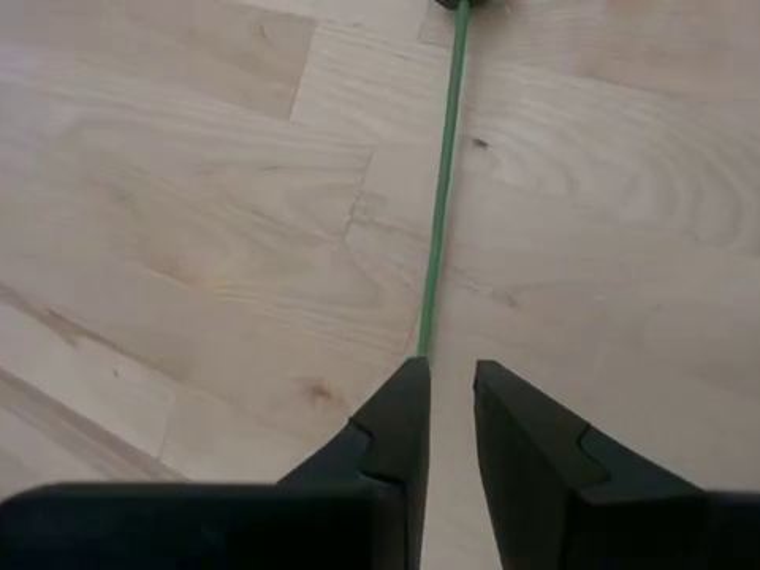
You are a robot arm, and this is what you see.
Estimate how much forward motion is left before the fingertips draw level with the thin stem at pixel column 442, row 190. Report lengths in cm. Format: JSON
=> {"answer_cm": 12.2}
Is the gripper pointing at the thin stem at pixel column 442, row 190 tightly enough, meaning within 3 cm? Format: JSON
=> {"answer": true}
